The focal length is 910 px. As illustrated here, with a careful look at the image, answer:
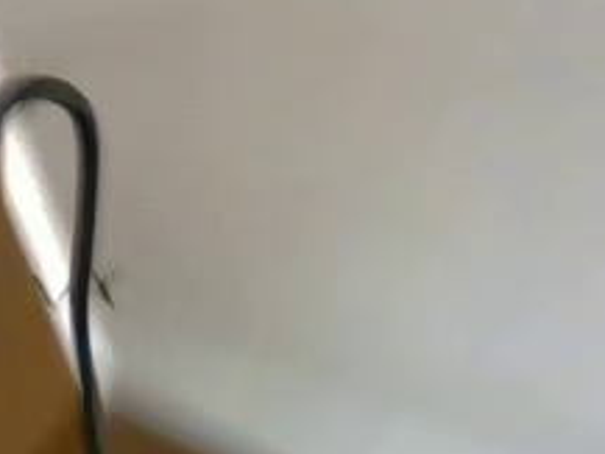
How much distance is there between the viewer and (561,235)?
301 mm

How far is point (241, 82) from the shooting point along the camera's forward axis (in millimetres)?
327

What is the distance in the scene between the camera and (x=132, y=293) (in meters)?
0.443

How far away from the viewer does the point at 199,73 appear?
33.5 cm

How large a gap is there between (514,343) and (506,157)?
79mm

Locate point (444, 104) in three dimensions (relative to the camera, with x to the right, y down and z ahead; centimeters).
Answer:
(4.2, -3.8, 29.2)

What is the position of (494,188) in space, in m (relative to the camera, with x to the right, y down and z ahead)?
(0.058, -0.013, 0.302)

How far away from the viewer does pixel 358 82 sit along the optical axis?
0.992 feet

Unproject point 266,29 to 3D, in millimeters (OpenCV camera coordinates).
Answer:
(-13, -67, 307)

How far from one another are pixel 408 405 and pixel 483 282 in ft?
0.279

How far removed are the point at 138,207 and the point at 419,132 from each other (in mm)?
150

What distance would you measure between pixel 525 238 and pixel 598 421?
0.080 m

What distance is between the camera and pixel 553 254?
308 millimetres

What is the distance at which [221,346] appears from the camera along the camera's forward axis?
43.3 centimetres

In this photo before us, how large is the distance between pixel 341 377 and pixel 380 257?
79 mm

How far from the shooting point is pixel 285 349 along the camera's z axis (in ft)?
1.348

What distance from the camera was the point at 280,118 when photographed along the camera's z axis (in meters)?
0.328

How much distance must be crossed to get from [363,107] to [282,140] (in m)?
0.039
